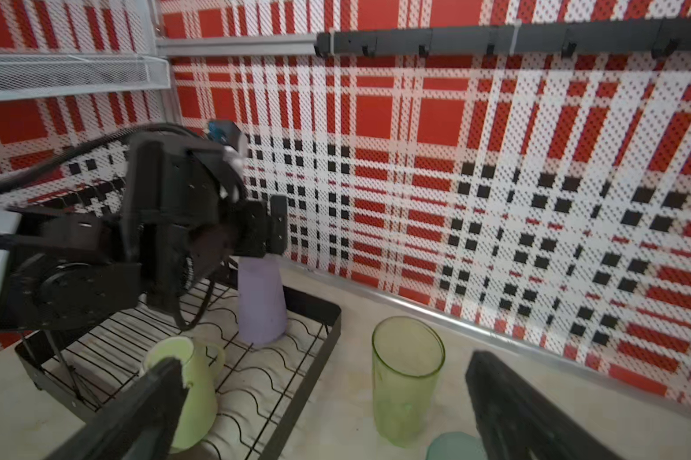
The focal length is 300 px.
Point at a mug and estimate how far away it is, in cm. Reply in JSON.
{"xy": [180, 347], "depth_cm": 36.0}
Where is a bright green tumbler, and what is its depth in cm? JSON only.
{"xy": [410, 333], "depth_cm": 38.3}
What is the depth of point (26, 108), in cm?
53.2
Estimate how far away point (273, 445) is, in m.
0.341
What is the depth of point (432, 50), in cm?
41.9
